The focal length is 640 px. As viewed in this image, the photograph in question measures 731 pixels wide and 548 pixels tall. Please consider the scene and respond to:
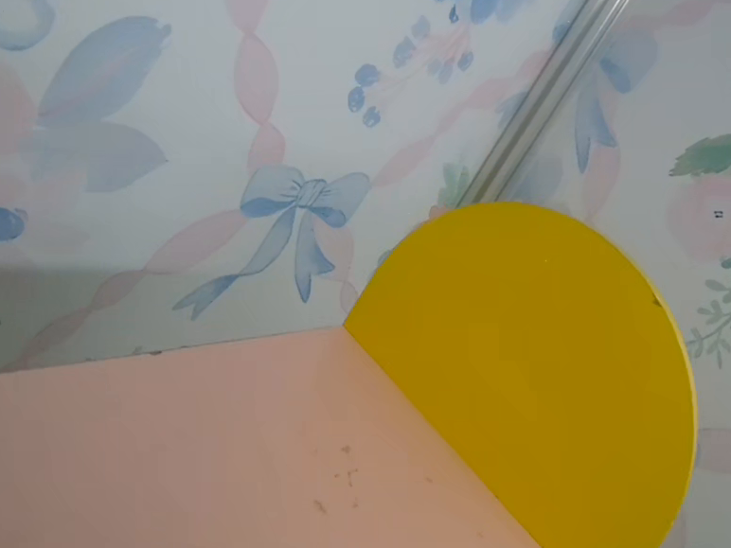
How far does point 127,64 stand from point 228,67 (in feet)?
0.23

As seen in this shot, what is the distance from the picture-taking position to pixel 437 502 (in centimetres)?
30.7

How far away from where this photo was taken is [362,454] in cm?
30.4

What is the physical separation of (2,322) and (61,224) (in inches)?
3.15

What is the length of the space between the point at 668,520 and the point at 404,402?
0.15m

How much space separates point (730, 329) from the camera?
59.2cm

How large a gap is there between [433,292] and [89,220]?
10.31 inches

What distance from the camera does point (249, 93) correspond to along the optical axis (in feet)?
1.60

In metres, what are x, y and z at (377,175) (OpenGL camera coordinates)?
(0.015, 0.093, -0.640)

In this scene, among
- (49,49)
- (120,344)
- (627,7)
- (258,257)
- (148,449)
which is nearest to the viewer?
(148,449)

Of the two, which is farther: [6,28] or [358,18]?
[358,18]

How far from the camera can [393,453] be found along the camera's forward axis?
316 mm

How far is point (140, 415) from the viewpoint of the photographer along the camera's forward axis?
255 mm

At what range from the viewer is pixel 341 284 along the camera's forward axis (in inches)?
28.30

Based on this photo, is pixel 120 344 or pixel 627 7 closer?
pixel 120 344

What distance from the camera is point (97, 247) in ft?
1.62

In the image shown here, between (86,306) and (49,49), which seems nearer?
(49,49)

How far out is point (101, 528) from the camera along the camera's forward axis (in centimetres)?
21.1

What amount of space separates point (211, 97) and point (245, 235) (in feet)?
0.46

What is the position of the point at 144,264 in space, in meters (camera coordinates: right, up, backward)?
(-0.169, 0.008, -0.530)

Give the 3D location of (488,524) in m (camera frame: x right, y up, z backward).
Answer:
(0.062, -0.115, -0.312)

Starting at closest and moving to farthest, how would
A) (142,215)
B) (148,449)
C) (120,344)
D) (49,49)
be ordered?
(148,449)
(49,49)
(142,215)
(120,344)

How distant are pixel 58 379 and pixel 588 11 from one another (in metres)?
0.63
